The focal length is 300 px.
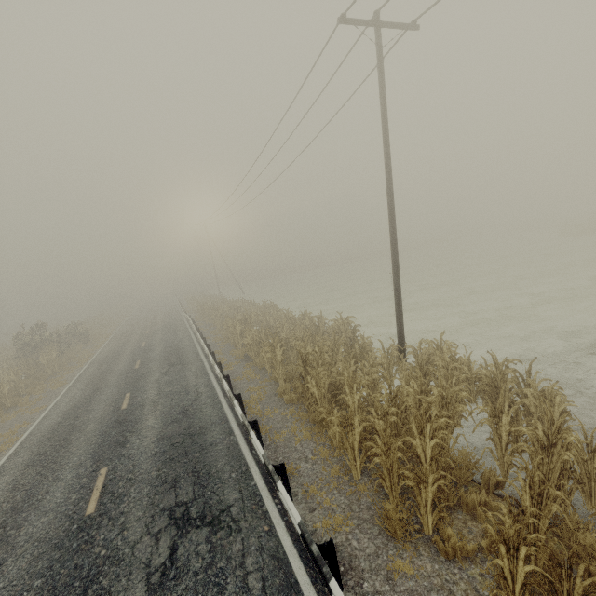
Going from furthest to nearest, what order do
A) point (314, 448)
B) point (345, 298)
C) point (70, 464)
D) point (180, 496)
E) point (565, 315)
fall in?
point (345, 298) → point (565, 315) → point (70, 464) → point (314, 448) → point (180, 496)

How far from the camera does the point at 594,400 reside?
26.5 feet

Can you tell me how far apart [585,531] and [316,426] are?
5.42 metres

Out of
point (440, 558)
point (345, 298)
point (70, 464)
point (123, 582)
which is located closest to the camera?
point (440, 558)

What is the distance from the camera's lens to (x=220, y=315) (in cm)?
2580

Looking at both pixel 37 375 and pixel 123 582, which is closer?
pixel 123 582

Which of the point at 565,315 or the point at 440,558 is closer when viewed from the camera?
the point at 440,558

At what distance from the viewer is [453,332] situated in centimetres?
1540

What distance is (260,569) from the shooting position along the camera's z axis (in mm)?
4906

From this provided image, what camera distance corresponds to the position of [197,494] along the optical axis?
674cm

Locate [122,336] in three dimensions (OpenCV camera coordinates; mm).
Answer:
(-17230, 3793, 29250)

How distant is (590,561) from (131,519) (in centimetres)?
819

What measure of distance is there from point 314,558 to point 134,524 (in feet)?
13.8

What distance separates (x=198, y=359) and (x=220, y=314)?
9082 mm

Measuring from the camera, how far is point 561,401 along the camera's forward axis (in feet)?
21.9

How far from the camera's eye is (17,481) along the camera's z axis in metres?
8.61

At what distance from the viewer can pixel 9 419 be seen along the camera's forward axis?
46.0 feet

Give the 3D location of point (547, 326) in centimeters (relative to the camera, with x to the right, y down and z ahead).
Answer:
(1166, 133, 1395)

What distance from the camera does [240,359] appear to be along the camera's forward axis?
16.2 m

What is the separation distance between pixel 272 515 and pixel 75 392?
1459 cm

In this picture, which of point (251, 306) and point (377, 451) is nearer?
point (377, 451)

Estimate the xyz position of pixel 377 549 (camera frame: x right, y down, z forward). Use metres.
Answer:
(1.35, 4.26, 5.04)
